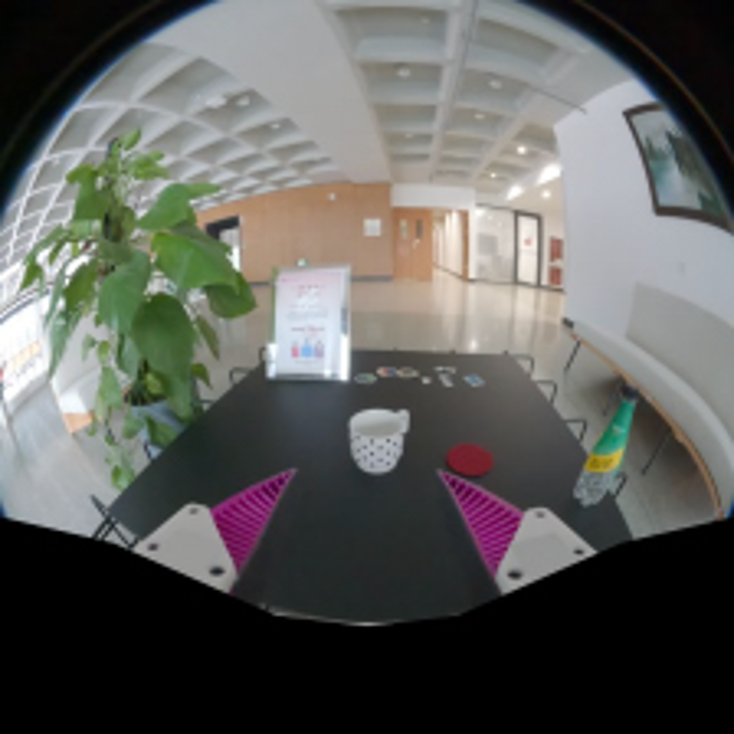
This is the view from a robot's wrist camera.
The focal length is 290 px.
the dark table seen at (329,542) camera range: 32.5 cm
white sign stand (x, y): (312,322)
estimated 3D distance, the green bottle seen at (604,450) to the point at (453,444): 29.8 cm
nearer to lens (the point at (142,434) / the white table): not in this picture
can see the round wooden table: false
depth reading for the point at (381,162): 475.0 cm
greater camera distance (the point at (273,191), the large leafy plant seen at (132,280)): the point at (273,191)
